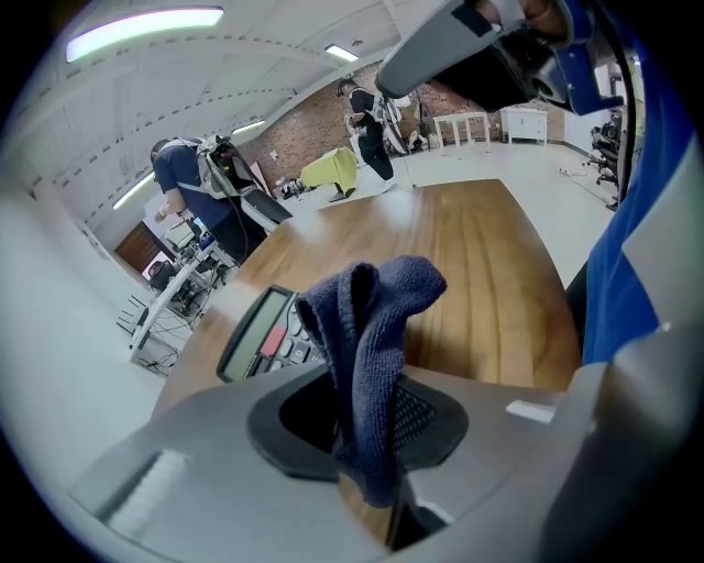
* **pixel 315,253 depth value (feet):** 0.9
* **range to pixel 273,150 (feet):** 14.6
* **pixel 453,195 depth (from camera) (feet):** 0.8
* **pixel 471,341 camera range (feet):** 0.4
* **estimated depth of pixel 336,154 (feet):** 6.7
* **which farther pixel 307,180 or pixel 319,132:** pixel 319,132
* **Euclidean distance pixel 336,154 to pixel 315,253 (feet):** 8.2
